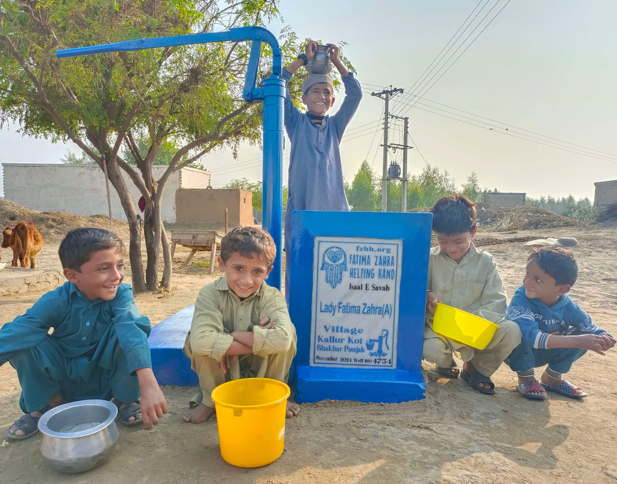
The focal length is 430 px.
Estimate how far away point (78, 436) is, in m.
1.737
